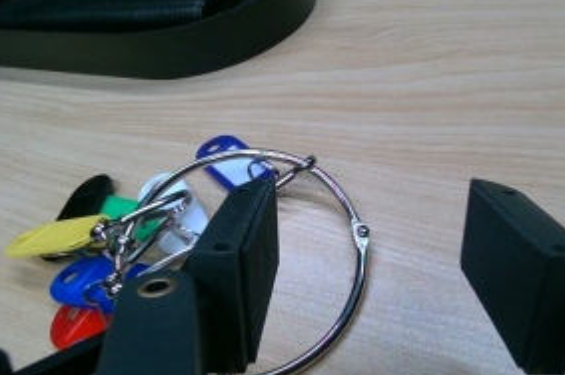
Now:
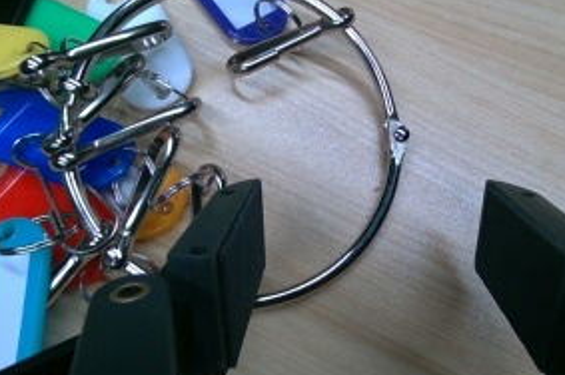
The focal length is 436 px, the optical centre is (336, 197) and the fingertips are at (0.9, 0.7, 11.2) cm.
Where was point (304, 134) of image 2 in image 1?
[292, 249]
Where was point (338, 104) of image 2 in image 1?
[317, 224]
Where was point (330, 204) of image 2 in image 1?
[315, 296]
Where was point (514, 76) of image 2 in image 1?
[452, 175]
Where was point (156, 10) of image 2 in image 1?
[181, 184]
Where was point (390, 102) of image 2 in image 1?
[352, 212]
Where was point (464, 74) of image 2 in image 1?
[411, 182]
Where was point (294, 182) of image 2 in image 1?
[286, 285]
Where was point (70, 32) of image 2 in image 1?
[125, 211]
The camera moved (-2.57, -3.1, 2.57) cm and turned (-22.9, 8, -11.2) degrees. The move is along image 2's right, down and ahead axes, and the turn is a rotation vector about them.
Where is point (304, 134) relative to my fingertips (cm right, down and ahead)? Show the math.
Same point in image 1: (292, 249)
Lens distortion: small
Corrected for the turn = (292, 249) rotated by (22.9, -8, 11.2) degrees = (234, 54)
Disparity in y = 54 - 134 = -80 px
Pixels from centre = 54 - 197 = -143 px
Depth = (focal length · move down - pixels from centre · move ahead) / disparity = (436 · (-3.1) - (-143) · 2.57) / (-80) = (-1351.6 - (-367.51)) / (-80) = -984.09 / (-80) = 12.3 cm
Right of the camera = (x - centre x) · depth / focal length = (304 - 336) · 12.3 / 436 = -0.9 cm
Down from the camera = (y - centre y) · depth / focal length = (134 - 197) · 12.3 / 436 = -1.8 cm
Offset = (right, down, depth) - fingertips = (-0.9, -1.8, 12.3) - (0.9, 0.7, 11.2) = (-1.8, -2.5, 1.1) cm
Is that point where the fingertips would close? no
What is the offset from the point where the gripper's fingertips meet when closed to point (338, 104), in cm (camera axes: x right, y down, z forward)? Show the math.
Same point in image 1: (317, 224)
Lens distortion: small
Corrected for the turn = (317, 224) rotated by (22.9, -8, 11.2) degrees = (265, 33)
Disparity in x = 265 - 338 = -73 px
Pixels from centre = 265 - 336 = -71 px
Depth = (focal length · move right - pixels from centre · move ahead) / disparity = (436 · (-2.57) - (-71) · 2.57) / (-73) = (-1120.52 - (-182.47)) / (-73) = -938.05 / (-73) = 12.8 cm
Right of the camera = (x - centre x) · depth / focal length = (338 - 336) · 12.8 / 436 = 0.1 cm
Down from the camera = (y - centre y) · depth / focal length = (104 - 197) · 12.8 / 436 = -2.7 cm
Offset = (right, down, depth) - fingertips = (0.1, -2.7, 12.8) - (0.9, 0.7, 11.2) = (-0.8, -3.4, 1.6) cm
Is that point where the fingertips would close? no
